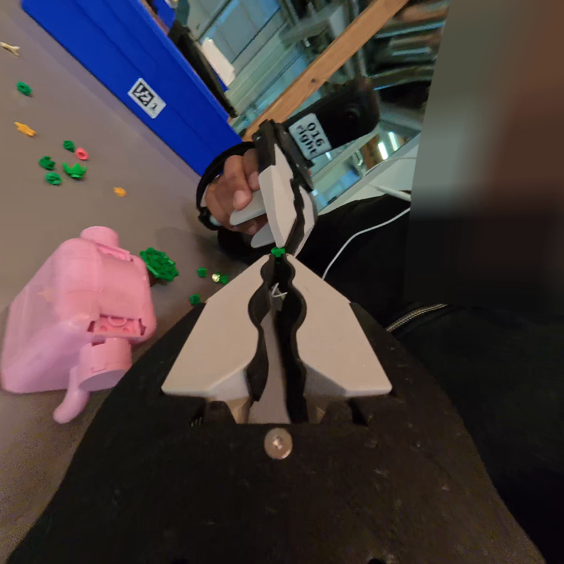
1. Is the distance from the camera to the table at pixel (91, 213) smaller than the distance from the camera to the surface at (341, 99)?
Yes
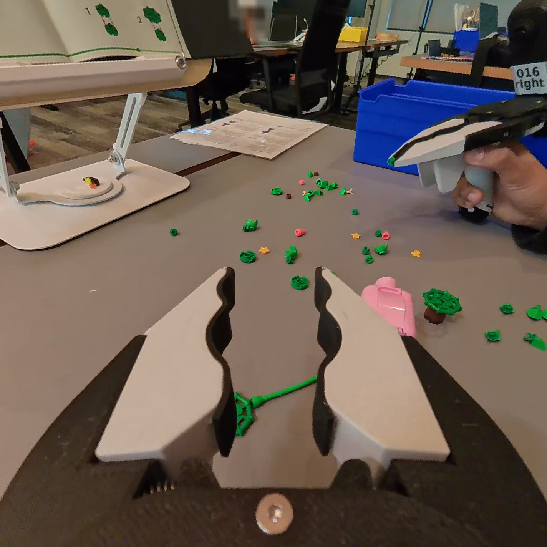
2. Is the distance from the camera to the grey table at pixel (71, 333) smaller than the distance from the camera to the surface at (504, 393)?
No
